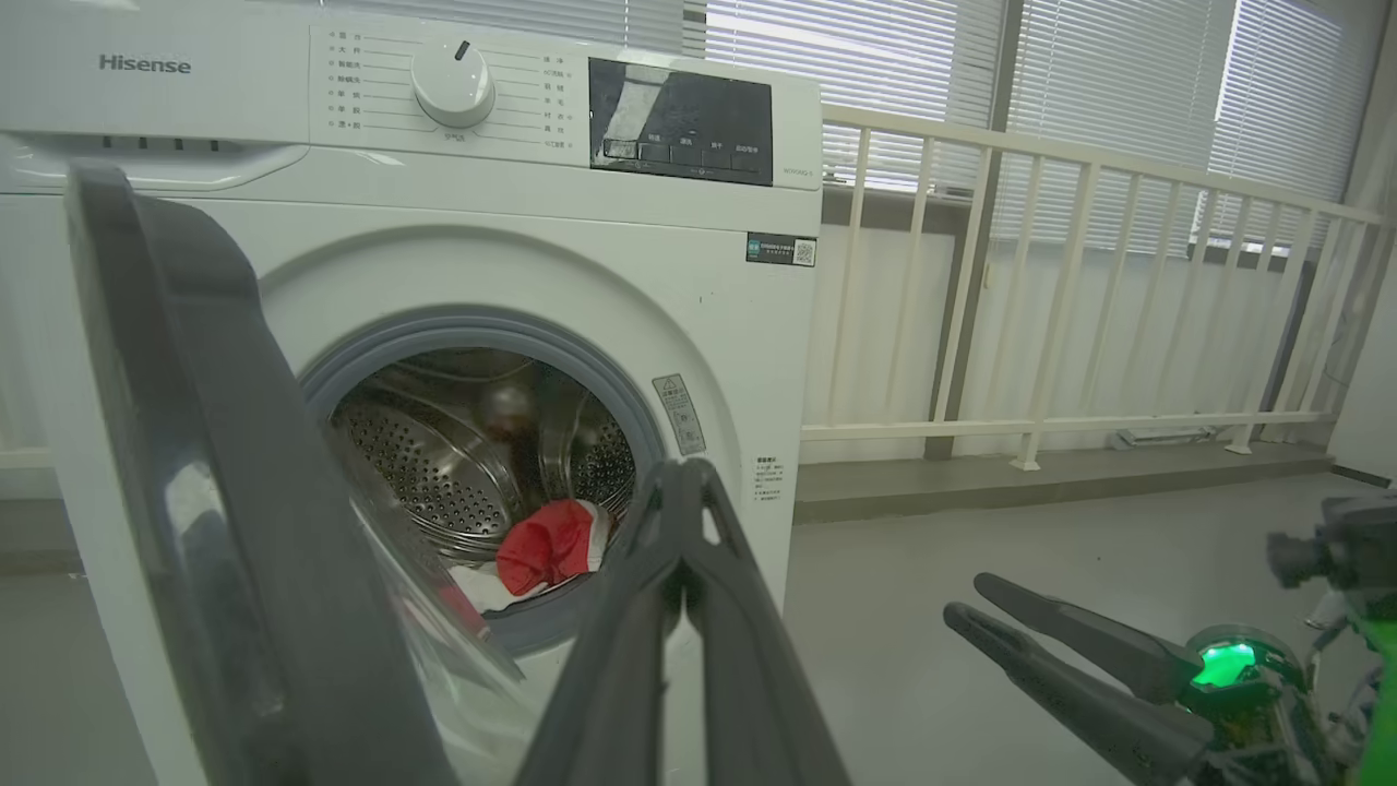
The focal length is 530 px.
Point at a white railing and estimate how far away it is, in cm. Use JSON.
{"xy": [1234, 369], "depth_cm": 203.4}
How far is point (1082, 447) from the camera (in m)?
1.975
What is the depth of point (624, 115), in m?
0.412
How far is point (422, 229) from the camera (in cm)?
39.6
